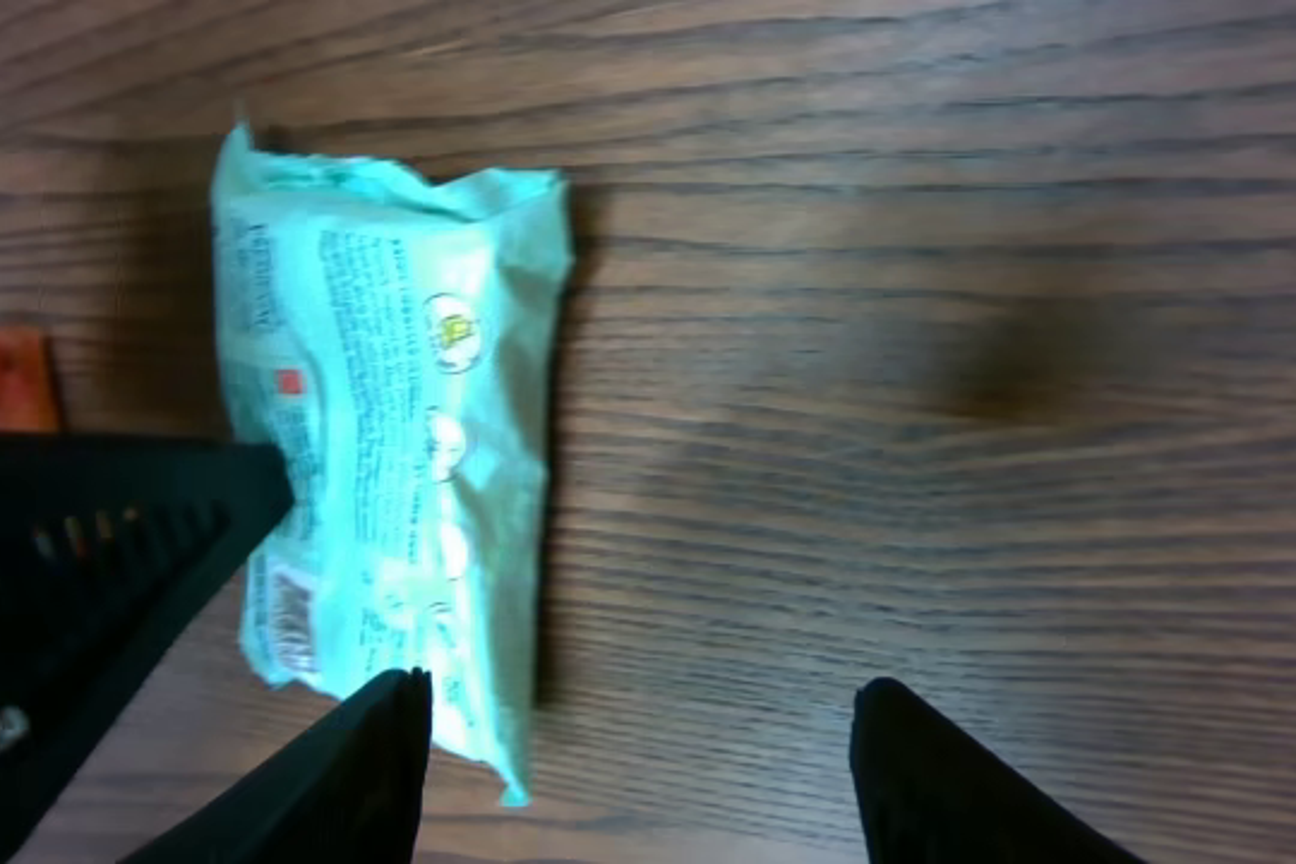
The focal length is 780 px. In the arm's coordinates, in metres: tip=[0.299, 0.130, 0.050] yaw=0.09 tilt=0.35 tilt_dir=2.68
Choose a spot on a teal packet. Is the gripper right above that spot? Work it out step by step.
Teal packet: pixel (390, 274)
Where the gripper would land: (739, 540)
Offset right in the picture ≈ -0.055 m
Offset up in the picture ≈ 0.050 m
Picture right, in the arm's axes = (cos(yaw), sin(yaw)) = (cos(0.09), sin(0.09)) = (0.996, 0.090)
Picture up, in the arm's axes = (-sin(yaw), cos(yaw)) = (-0.090, 0.996)
Move = offset right × picture right + offset up × picture up = -0.055 × (0.996, 0.090) + 0.050 × (-0.090, 0.996) = (-0.059, 0.045) m
Goal = tip + move = (0.299, 0.130) + (-0.059, 0.045) = (0.240, 0.175) m
Length of the move = √((-0.059)² + 0.045²) = 0.074 m
Lined up (within 0.02 m)? 0.074 ≥ 0.02, so no
